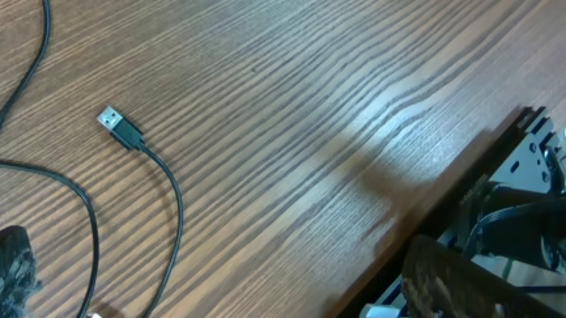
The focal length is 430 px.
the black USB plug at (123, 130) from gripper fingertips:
189 millimeters
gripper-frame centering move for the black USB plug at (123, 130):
left by 64 millimeters, down by 63 millimeters
